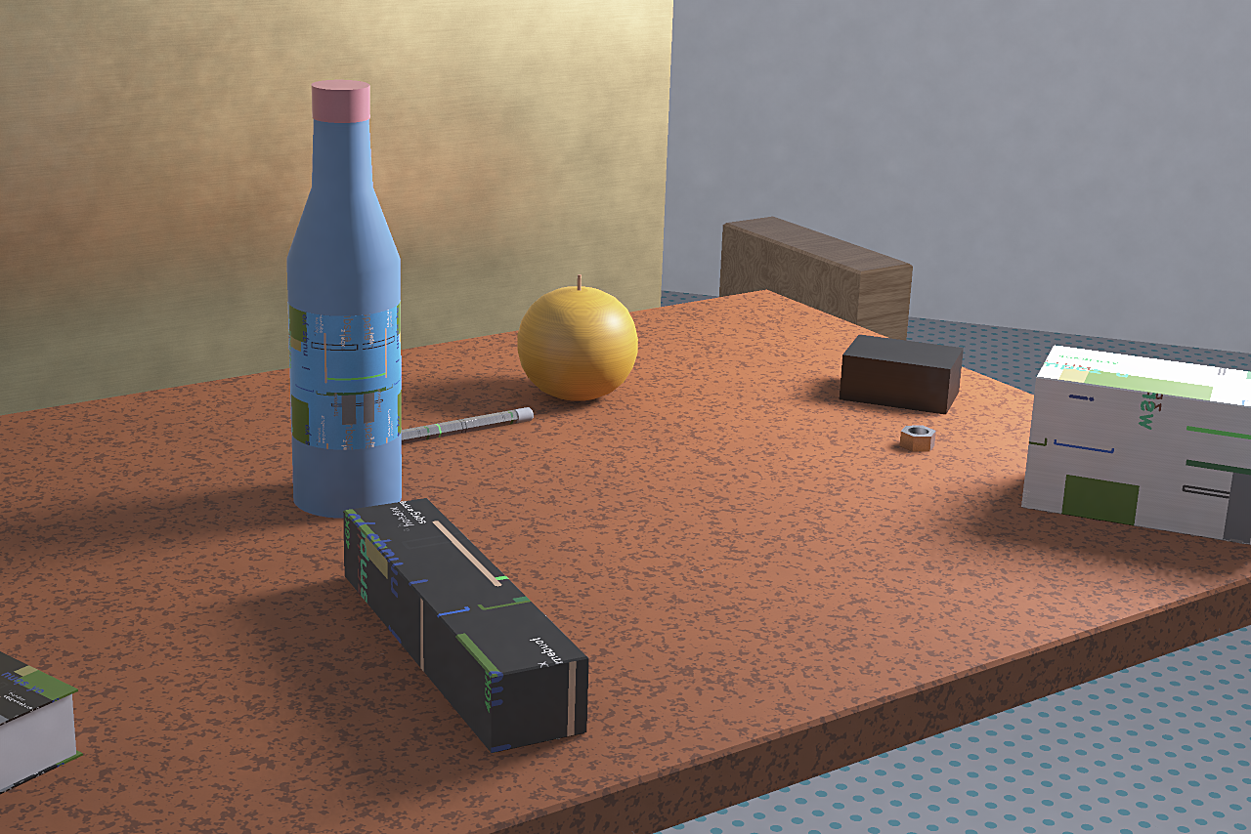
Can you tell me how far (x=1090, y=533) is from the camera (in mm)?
1042

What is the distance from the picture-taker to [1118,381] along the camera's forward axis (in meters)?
1.044

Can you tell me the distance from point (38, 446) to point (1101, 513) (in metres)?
0.617

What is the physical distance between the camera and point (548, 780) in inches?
30.58

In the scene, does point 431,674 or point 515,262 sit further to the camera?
point 515,262

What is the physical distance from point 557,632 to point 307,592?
0.173 metres

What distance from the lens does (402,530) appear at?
921 mm

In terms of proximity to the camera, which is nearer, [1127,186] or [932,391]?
[932,391]

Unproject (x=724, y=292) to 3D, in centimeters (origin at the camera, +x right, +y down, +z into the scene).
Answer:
(15.7, -19.8, 298.9)

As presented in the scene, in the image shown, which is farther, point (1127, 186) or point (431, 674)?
point (1127, 186)

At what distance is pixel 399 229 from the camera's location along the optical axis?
57.51 inches

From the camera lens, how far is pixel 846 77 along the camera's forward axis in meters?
3.855

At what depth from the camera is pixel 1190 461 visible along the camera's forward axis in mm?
1031

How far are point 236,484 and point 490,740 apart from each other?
33.3 cm

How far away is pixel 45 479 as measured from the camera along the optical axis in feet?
3.495

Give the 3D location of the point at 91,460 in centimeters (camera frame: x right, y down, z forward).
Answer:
(-31.0, 2.5, 109.4)

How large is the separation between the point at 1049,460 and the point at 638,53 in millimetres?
620

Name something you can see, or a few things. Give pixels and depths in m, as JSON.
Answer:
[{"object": "block", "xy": [901, 374], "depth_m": 1.221}, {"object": "bottle", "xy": [344, 320], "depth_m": 0.989}]
